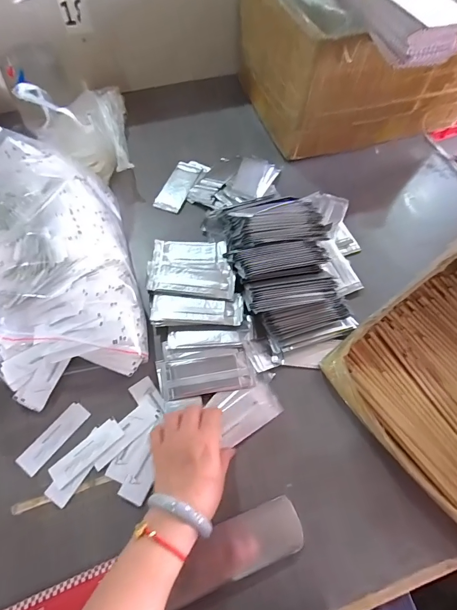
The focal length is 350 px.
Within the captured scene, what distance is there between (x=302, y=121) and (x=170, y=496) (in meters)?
0.606

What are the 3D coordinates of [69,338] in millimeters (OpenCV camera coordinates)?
(-193, 40, 424)

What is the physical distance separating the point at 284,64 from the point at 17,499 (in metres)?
0.744

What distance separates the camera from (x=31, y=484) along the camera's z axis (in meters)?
0.418

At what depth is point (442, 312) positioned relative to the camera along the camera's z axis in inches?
20.44

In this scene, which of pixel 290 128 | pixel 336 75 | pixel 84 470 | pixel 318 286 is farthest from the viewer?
pixel 290 128

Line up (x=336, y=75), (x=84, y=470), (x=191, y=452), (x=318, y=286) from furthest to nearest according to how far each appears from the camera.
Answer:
(x=336, y=75), (x=318, y=286), (x=84, y=470), (x=191, y=452)

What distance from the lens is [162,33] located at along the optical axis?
2.395 ft

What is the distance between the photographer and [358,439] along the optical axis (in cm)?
43.8

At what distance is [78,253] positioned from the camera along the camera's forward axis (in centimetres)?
46.2

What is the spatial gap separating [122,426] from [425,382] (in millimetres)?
398

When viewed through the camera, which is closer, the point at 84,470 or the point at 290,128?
the point at 84,470

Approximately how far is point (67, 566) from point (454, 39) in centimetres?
79.3

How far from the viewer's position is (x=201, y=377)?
0.468m

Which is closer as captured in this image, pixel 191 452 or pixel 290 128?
pixel 191 452

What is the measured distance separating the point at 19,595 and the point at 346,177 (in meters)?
0.795

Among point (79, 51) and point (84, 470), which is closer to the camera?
point (84, 470)

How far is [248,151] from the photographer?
696mm

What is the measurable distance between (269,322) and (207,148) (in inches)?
16.47

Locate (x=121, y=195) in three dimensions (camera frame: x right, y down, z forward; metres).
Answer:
(-0.192, -0.197, 0.629)

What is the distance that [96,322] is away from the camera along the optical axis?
436 millimetres

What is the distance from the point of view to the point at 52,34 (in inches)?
24.72

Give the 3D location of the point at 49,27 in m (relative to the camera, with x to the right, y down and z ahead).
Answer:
(-0.317, -0.490, 0.620)
